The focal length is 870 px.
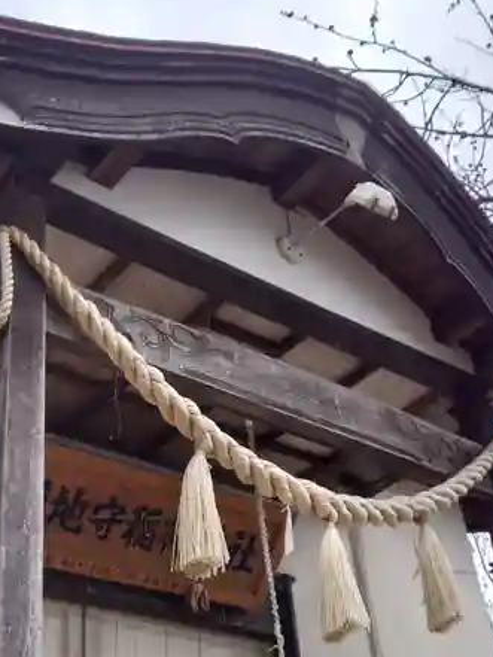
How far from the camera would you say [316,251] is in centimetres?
372

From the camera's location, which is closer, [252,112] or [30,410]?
[30,410]

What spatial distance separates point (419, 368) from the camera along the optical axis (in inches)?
152

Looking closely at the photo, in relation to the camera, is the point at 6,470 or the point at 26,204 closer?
the point at 6,470

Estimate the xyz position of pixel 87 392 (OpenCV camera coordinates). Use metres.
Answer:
(-0.64, 0.26, 3.50)

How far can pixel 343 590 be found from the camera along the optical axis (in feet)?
8.12

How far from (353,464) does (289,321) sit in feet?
3.32

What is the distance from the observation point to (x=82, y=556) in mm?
3399

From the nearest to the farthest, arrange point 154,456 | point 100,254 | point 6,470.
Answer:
point 6,470, point 100,254, point 154,456

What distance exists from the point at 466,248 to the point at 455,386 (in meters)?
0.69

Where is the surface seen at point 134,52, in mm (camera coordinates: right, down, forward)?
(-341, -840, 2695)

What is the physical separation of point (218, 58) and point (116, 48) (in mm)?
393

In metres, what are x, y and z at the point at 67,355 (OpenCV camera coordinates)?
(-0.67, 0.10, 3.23)

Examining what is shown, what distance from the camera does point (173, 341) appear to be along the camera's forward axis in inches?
109

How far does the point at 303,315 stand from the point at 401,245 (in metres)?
0.71

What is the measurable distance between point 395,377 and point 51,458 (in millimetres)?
1688

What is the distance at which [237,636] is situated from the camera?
3.98 meters

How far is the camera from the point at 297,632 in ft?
13.2

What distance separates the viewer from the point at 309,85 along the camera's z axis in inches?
126

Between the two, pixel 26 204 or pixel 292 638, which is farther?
pixel 292 638

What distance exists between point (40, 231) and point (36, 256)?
160 millimetres

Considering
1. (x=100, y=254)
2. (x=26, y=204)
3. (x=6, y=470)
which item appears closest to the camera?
(x=6, y=470)

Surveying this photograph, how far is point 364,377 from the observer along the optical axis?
4.03 metres
